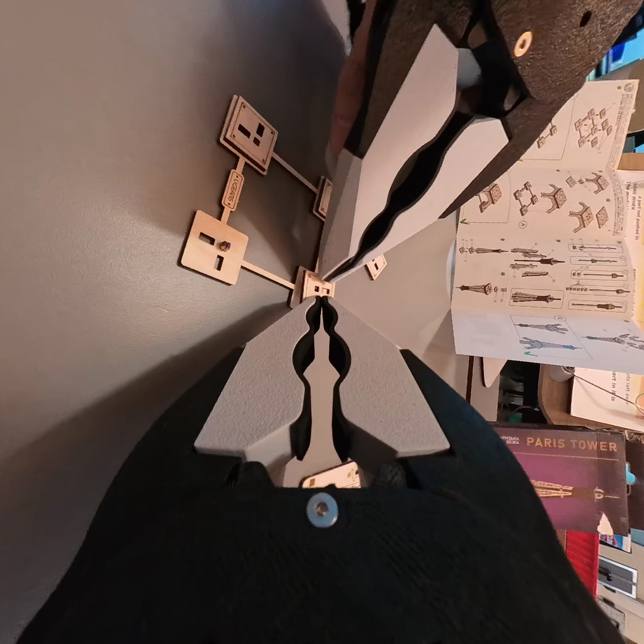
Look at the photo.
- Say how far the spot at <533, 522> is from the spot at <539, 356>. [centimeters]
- The distance is about 24.3 centimeters.
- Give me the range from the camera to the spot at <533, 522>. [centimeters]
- The spot at <533, 522> sits about 5.2 centimeters away.
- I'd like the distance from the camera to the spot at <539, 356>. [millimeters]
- 240 millimeters.
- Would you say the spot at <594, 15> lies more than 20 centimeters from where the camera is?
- no
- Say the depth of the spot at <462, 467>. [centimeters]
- 6.0 centimeters.
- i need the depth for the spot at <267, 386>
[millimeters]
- I'd say 80 millimeters.
